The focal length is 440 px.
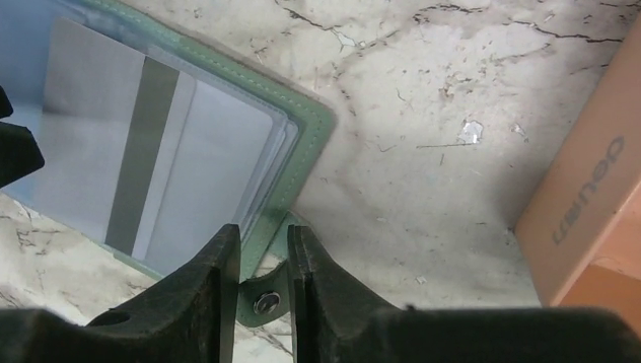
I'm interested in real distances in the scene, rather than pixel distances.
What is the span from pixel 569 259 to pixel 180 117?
12.7cm

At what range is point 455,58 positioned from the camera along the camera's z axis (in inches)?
5.30

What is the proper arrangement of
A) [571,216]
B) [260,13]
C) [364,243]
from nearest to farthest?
[571,216], [260,13], [364,243]

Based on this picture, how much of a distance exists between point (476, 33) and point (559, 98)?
3.1 centimetres

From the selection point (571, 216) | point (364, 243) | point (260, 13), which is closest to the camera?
point (571, 216)

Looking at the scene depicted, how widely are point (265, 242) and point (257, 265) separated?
0.040 ft

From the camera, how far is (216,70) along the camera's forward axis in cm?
14.9

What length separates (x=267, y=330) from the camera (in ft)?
0.64

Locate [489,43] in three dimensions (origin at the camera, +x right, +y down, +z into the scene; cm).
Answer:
(4.9, -4.0, 13.1)

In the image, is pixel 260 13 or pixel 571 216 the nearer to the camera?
pixel 571 216

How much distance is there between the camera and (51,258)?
0.671ft

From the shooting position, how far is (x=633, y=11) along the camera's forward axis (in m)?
0.12

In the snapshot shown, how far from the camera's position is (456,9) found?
129 millimetres

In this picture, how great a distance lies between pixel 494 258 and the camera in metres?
0.16

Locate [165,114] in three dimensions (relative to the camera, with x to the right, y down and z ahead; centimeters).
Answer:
(-5.6, -2.4, 15.5)

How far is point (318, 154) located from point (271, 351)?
99mm

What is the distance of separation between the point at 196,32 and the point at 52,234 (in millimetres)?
125

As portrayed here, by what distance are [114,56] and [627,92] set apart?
0.509ft

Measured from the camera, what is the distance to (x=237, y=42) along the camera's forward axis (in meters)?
0.14

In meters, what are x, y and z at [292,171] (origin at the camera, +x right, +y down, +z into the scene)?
(-0.010, -0.003, 0.159)

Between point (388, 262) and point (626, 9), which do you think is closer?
point (626, 9)

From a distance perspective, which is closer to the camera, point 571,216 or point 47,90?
point 571,216

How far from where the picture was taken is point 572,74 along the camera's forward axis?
13.1 cm
